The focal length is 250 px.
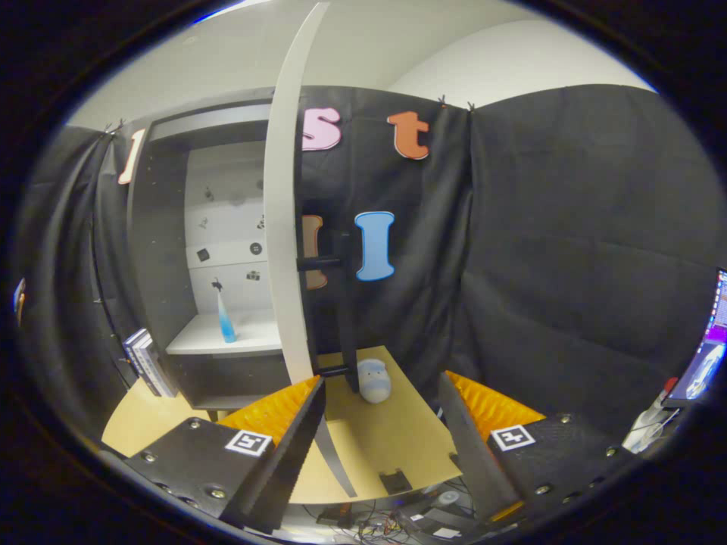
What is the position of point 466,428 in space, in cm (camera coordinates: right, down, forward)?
(4.4, 7.9, 8.1)

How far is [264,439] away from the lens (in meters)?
0.068

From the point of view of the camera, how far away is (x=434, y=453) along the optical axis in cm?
44.8

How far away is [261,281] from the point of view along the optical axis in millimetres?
711

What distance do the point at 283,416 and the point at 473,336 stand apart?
1.029 m

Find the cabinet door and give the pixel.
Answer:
(281, 228)

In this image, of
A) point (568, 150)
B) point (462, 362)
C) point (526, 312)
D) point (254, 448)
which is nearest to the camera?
point (254, 448)

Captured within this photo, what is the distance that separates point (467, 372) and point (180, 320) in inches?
46.08

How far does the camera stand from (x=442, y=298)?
39.63 inches

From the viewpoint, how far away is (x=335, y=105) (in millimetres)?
733

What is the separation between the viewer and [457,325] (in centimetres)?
104.1

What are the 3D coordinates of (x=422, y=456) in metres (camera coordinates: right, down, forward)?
(0.138, 0.531, 0.447)

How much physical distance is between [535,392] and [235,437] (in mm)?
1003

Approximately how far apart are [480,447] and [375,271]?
875 millimetres

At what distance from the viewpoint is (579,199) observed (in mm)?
469

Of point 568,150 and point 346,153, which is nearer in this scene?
point 568,150

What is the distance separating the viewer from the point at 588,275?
485 mm
